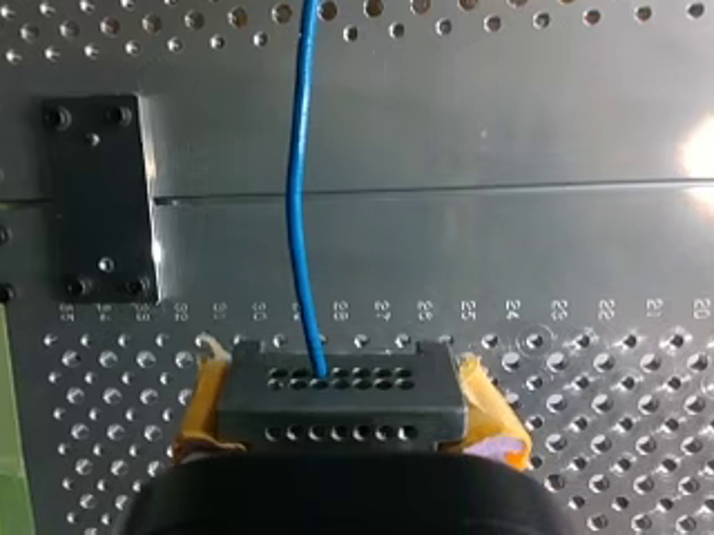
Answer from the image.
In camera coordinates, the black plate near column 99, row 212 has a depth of 0.320 m.
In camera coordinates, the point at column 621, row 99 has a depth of 0.290 m.
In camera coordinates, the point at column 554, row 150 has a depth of 0.297 m.
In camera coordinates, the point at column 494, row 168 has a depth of 0.300 m.
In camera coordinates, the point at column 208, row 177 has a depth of 0.315 m.
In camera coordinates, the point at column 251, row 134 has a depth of 0.309 m.
